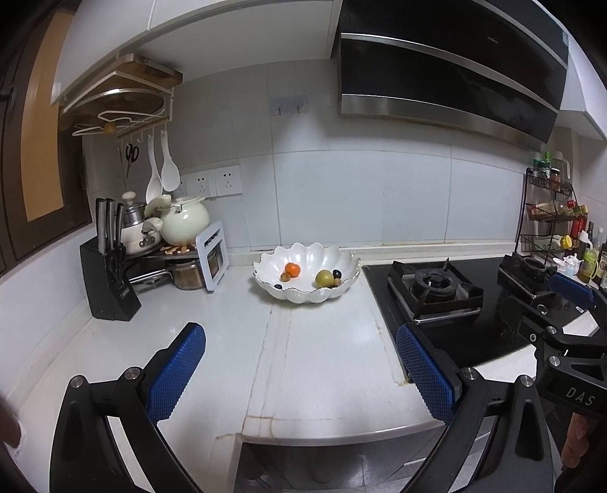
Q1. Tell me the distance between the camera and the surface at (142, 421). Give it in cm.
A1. Roughly 4.6 centimetres.

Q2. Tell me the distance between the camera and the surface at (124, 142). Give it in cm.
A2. Roughly 52.4 centimetres.

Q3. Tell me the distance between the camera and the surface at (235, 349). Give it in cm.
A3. Roughly 42.3 centimetres.

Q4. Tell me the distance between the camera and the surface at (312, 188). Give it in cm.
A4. Roughly 68.8 centimetres.

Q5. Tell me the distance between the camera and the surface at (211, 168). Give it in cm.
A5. Roughly 66.7 centimetres.

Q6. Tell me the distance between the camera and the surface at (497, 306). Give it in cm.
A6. Roughly 44.0 centimetres.

